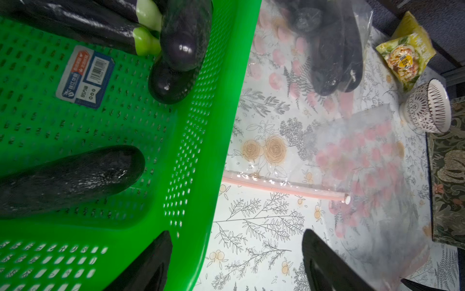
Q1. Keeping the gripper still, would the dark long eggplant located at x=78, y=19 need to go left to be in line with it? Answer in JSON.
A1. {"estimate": false}

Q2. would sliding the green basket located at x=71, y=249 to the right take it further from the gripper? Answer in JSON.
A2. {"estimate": false}

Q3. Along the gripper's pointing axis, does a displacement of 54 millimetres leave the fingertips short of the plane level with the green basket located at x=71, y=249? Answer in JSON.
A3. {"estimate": false}

